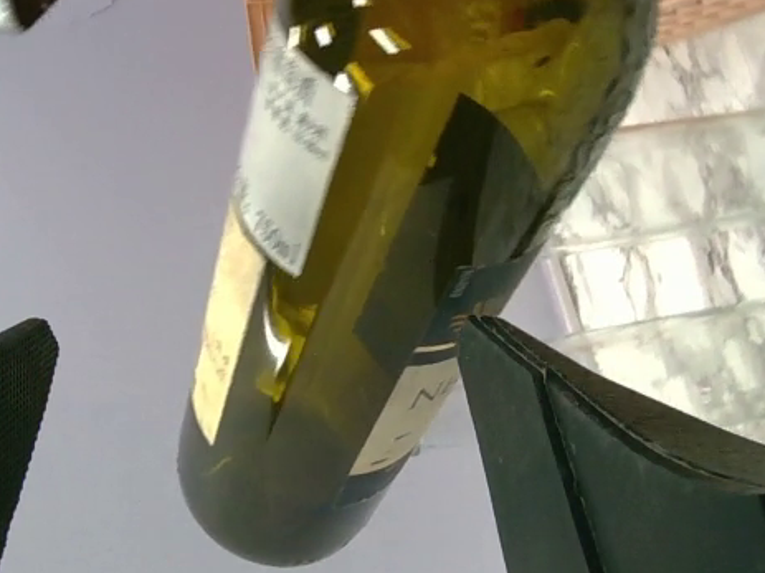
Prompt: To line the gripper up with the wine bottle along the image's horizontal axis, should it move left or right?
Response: right

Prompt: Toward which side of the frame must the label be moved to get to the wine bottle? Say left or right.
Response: right

